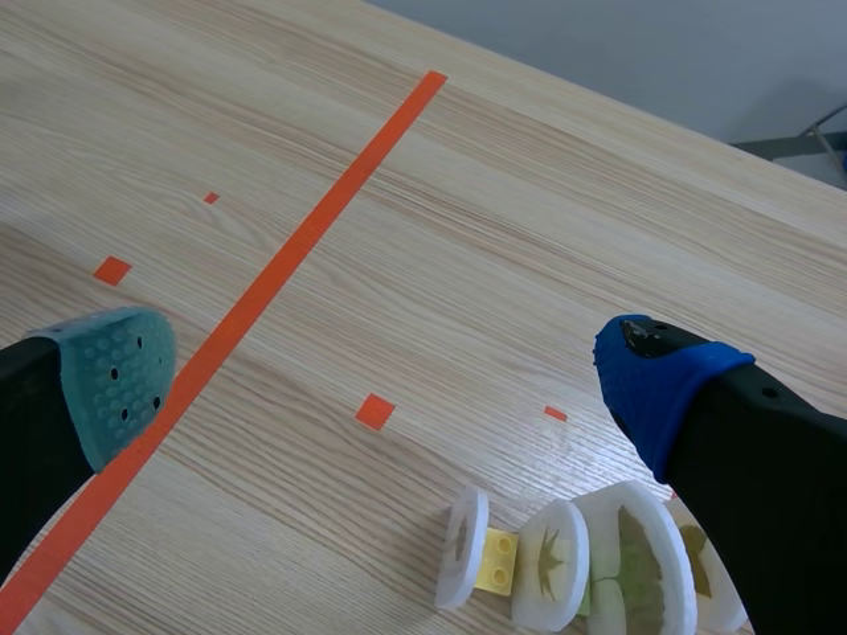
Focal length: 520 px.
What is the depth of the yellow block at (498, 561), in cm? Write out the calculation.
Actual size ≈ 3.3 cm
Endpoints: (492, 591), (505, 532)
Apparent size = √((505 - 492)² + (591 - 532)²) = 60 px
Depth = focal length · actual size / apparent size = 520 · 3.3 / 60 = 28.6 cm
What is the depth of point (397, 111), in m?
0.475
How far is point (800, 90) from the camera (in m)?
1.309
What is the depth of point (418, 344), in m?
0.366
